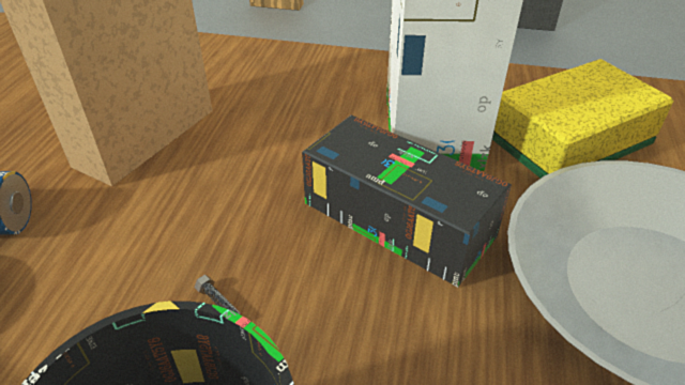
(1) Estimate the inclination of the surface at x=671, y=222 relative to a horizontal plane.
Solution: approximately 29 degrees
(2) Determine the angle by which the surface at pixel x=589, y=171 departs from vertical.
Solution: approximately 57 degrees
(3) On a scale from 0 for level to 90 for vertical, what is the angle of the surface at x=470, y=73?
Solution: approximately 90 degrees
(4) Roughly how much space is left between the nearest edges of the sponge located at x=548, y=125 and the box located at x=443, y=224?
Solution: approximately 6 centimeters
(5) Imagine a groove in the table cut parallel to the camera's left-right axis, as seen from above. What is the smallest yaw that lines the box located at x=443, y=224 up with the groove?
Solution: approximately 38 degrees
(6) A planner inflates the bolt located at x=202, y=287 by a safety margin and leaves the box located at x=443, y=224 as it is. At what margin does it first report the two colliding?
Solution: approximately 7 centimeters
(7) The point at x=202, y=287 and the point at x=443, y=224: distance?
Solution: approximately 12 centimeters
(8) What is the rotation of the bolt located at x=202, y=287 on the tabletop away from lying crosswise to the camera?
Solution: approximately 46 degrees
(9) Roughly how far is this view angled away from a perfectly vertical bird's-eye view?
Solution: approximately 48 degrees
